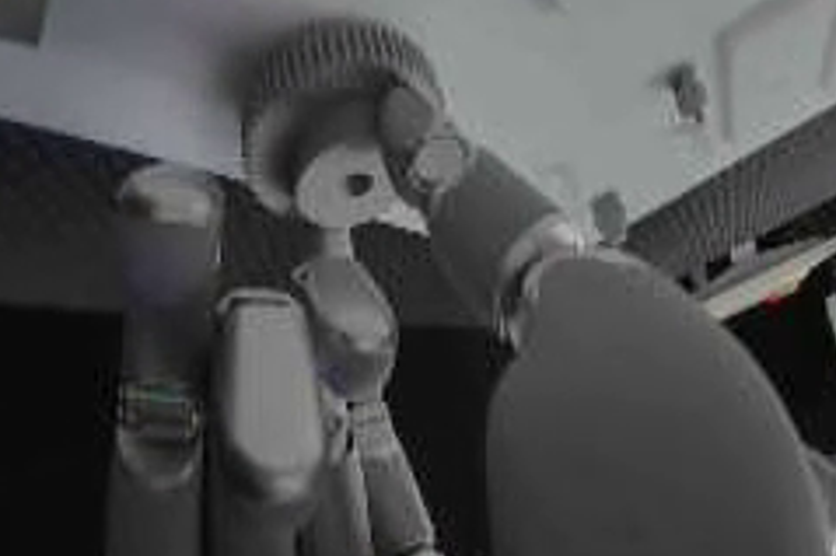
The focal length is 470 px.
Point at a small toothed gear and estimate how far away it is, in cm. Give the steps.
Position in the image: (334, 71)
Edges: (247, 162), (403, 38)
Size in pixels = √((403 - 247)² + (162 - 38)²) = 199 px
Actual size ≈ 5.0 cm
Depth = focal length · actual size / size in pixels = 470 · 5.0 / 199 = 11.8 cm
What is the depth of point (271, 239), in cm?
20.5
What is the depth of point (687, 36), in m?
0.156
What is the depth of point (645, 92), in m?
0.186
